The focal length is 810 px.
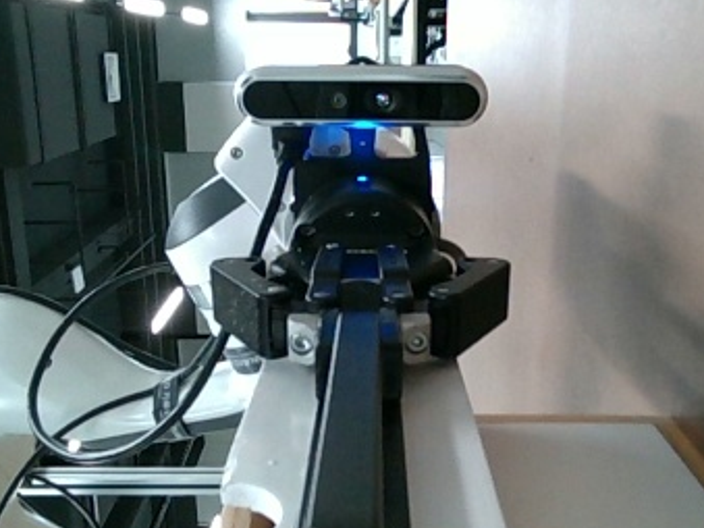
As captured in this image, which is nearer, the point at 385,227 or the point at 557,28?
the point at 385,227

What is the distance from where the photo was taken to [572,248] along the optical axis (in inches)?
22.26

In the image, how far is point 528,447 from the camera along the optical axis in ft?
1.146

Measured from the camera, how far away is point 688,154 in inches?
14.49

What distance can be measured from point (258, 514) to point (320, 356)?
54 millimetres

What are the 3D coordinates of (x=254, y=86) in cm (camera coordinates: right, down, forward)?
(-3.8, -7.0, 32.5)

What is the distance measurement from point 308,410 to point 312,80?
138 millimetres

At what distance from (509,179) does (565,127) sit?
212 millimetres

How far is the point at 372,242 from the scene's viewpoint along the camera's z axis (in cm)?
32.8

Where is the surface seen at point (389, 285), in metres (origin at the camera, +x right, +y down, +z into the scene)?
(0.014, 0.008, 0.285)

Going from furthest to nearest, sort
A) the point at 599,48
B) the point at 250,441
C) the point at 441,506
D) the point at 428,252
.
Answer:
the point at 599,48, the point at 428,252, the point at 250,441, the point at 441,506

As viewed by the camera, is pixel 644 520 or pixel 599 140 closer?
pixel 644 520

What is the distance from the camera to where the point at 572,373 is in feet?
1.843

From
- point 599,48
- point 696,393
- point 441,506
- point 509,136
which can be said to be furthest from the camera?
point 509,136

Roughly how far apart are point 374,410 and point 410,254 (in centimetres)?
14.3

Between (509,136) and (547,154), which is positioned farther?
(509,136)

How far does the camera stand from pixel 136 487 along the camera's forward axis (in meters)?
1.499

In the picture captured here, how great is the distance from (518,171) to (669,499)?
0.478 metres

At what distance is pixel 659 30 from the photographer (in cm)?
40.6

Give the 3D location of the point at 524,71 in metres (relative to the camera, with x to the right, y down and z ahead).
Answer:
(0.158, -0.175, 0.732)

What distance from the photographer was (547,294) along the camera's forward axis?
24.95 inches

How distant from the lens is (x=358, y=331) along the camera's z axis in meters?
0.234

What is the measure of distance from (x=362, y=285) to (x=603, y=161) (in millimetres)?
277
